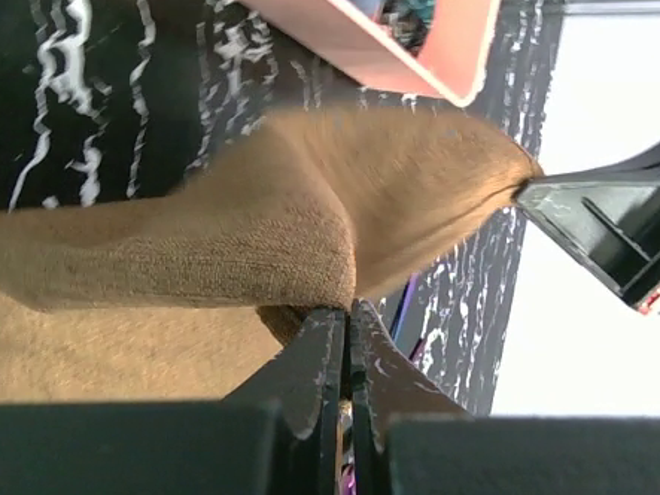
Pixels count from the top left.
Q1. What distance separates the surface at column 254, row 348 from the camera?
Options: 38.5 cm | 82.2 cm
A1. 38.5 cm

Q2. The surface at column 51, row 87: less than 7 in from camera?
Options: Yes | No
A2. No

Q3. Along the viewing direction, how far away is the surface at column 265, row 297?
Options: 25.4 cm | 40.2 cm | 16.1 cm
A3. 16.1 cm

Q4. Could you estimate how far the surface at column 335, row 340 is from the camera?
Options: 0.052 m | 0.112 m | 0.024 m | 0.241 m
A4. 0.112 m

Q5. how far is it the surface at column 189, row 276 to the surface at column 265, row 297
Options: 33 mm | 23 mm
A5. 23 mm

